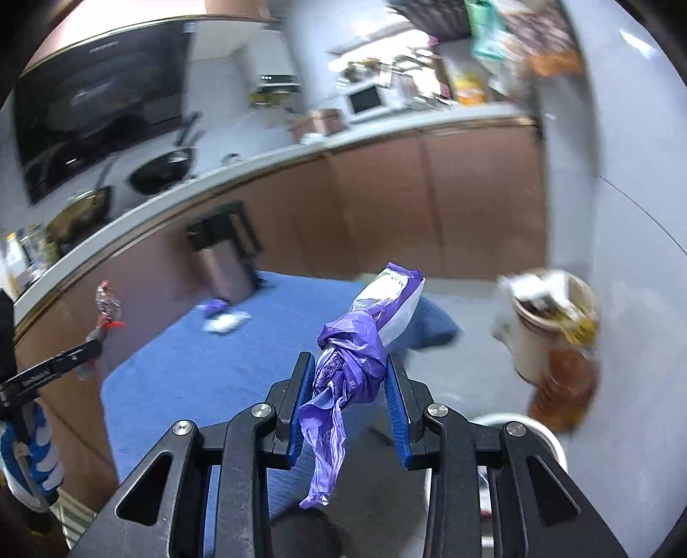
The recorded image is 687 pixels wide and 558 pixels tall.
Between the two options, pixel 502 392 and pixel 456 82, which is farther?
pixel 456 82

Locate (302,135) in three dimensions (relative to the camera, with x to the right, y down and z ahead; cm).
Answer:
(-27.5, -93.9, 137.4)

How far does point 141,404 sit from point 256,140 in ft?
5.028

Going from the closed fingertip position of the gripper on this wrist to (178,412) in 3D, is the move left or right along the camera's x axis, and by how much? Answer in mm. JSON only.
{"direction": "left", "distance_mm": 280}

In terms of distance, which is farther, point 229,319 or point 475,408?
point 475,408

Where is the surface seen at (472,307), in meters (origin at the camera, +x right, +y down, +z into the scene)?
(0.534, 0.068, 1.055)

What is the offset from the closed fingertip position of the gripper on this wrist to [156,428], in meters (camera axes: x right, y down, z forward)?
(-0.318, 0.189, 0.181)

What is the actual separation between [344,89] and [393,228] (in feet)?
3.446

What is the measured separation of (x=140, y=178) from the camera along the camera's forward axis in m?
0.680

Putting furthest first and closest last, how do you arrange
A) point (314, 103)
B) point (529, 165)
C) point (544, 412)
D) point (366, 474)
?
point (314, 103), point (529, 165), point (366, 474), point (544, 412)

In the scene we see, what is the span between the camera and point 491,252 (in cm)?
94.1

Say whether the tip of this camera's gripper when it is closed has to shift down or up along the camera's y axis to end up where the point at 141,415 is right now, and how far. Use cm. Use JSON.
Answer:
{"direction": "down", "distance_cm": 19.3}

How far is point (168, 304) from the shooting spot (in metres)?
0.633

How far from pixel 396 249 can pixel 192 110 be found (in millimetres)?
1343

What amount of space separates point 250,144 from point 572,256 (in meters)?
1.673

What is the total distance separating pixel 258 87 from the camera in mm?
1164

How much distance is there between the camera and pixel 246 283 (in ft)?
2.049

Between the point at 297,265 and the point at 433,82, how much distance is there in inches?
48.16

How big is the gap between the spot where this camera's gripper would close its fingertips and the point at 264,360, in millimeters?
321

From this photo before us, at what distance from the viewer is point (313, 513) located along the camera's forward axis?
24.0 centimetres

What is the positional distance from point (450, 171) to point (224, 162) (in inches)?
40.94

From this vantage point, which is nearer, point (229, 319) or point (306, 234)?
point (229, 319)

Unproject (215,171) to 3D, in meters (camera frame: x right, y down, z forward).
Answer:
(-0.417, -0.378, 0.696)

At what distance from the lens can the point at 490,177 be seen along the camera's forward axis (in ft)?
2.568

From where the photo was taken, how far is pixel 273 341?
44.9cm

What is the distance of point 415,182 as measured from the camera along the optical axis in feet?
3.154

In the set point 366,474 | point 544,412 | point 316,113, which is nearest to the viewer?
point 544,412
